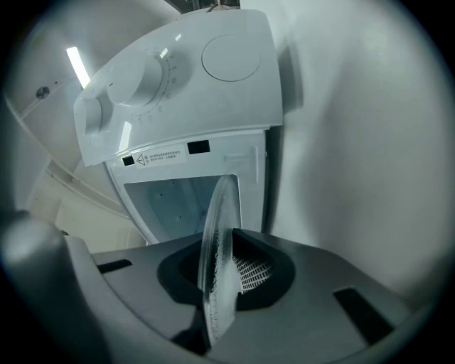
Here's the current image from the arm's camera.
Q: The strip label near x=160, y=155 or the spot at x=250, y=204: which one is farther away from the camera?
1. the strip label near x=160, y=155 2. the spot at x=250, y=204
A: 2.
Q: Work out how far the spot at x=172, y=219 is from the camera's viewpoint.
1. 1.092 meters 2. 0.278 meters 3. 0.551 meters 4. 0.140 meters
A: 2.
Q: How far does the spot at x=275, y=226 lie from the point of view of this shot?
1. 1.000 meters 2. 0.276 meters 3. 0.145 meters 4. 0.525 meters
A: 3.
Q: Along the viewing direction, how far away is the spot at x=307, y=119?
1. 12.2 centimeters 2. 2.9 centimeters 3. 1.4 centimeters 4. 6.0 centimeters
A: 4.
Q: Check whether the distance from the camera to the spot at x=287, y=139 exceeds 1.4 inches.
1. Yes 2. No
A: 1.
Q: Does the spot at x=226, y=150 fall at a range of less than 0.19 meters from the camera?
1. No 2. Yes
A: 2.
